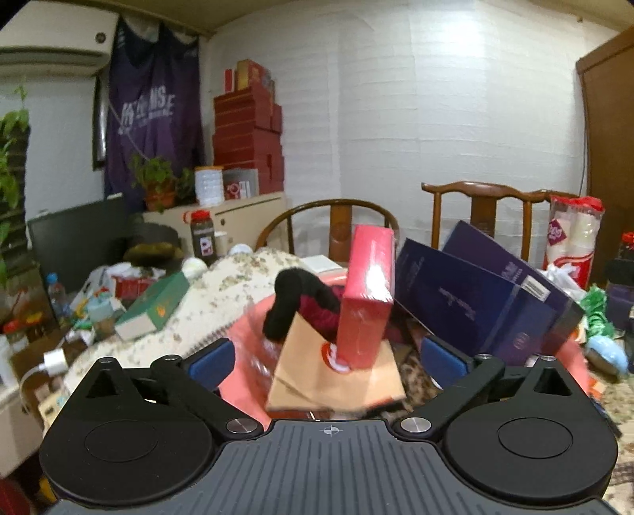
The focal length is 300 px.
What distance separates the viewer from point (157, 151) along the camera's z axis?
1319 millimetres

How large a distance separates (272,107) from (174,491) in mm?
1672

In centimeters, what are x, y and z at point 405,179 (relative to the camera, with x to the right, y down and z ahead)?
(38.2, -43.5, 142.2)

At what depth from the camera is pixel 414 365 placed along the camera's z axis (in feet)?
0.726

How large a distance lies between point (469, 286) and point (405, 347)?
9.1 cm

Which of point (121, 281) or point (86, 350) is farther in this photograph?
point (121, 281)

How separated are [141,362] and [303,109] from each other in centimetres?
154.8

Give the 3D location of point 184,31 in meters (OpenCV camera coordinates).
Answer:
(-0.909, -1.466, 1.237)

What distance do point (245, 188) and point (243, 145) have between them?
9.29 inches

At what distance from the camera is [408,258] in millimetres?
275

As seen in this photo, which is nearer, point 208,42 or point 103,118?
point 103,118

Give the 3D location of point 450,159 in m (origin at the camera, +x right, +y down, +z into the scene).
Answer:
(0.594, -0.524, 1.302)

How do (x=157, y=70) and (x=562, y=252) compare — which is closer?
(x=562, y=252)

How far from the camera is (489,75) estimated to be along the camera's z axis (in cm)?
109.5

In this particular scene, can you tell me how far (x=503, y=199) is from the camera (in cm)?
127.7

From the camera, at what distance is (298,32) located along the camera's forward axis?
4.355 ft

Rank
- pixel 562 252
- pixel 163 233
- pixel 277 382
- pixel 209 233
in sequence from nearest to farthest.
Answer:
pixel 277 382, pixel 562 252, pixel 209 233, pixel 163 233

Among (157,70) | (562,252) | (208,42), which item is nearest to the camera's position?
(562,252)

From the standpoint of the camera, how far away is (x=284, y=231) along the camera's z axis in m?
1.495

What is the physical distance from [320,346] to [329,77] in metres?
1.581

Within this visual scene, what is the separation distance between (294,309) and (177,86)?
1726 mm

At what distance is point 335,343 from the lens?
263 millimetres

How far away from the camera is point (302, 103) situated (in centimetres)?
148.3
